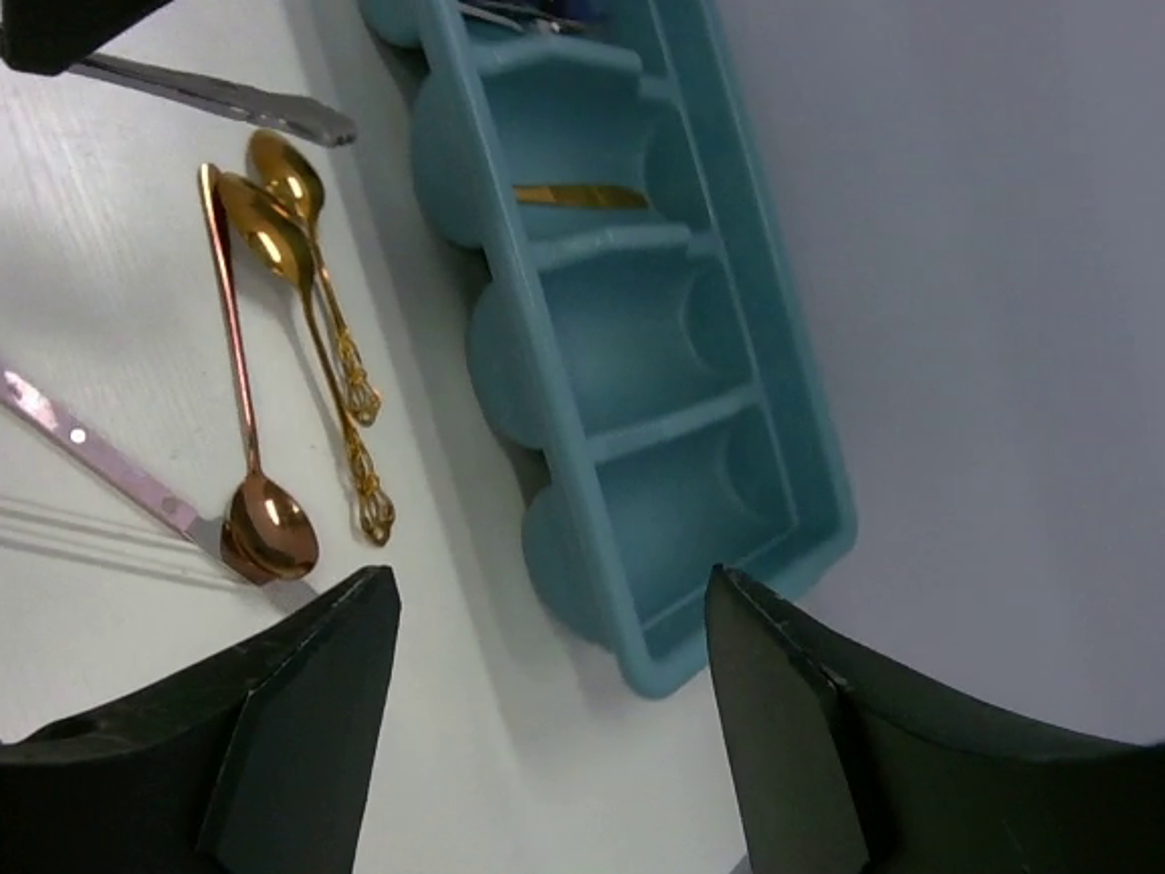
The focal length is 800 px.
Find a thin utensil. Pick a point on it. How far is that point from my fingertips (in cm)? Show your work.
Where the fingertips would meet: pixel (546, 584), depth ≈ 14.9 cm
Thin utensil: pixel (259, 219), depth ≈ 39.1 cm
Forward = object depth - fingertip depth = 39.1 - 14.9 = 24.2 cm
Right of the fingertips ≈ -14.2 cm
Down from the fingertips ≈ -14.6 cm
Total distance = √(forward² + right² + down²) = √(24.2² + (-14.2)² + (-14.6)²) = 31.6 cm
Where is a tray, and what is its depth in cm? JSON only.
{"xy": [641, 354], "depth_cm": 58.8}
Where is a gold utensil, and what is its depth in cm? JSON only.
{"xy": [291, 178], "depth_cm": 40.8}
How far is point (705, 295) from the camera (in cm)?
62.4
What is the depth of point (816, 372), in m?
0.606
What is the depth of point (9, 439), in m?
0.311
